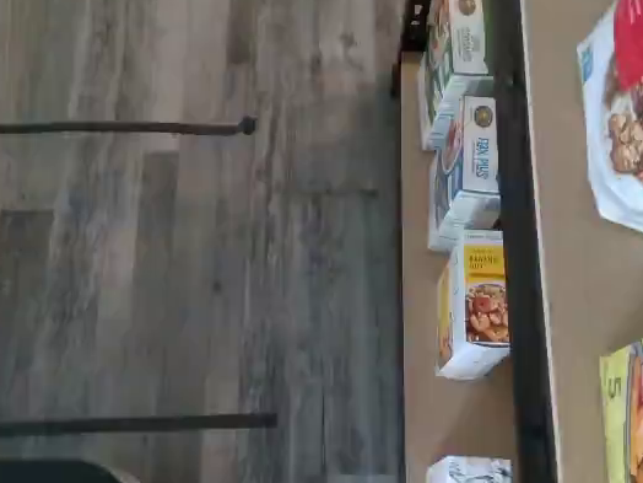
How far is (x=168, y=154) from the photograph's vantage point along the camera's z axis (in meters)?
1.140

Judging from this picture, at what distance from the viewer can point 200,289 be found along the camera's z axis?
1067 mm

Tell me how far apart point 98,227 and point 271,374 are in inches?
13.35

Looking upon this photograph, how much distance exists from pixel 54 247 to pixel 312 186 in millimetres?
390

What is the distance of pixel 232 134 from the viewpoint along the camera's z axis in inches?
45.23

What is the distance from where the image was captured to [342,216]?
1.102 meters

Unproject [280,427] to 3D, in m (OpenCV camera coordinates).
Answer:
(-0.056, 0.253, 1.006)

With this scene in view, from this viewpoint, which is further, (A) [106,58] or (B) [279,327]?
(A) [106,58]

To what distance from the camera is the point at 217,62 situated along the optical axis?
119.7cm

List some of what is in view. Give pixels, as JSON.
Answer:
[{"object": "tan board", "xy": [587, 273]}]

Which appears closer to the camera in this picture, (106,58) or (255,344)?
(255,344)

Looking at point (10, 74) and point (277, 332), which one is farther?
point (10, 74)

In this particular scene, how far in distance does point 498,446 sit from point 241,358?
366mm

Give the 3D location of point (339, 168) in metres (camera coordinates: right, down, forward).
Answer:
(0.027, -0.110, 1.130)

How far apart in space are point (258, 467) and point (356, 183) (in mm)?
435

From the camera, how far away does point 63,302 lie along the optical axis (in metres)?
1.070

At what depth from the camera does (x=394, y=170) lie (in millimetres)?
1128

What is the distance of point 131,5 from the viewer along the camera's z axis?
1.234m
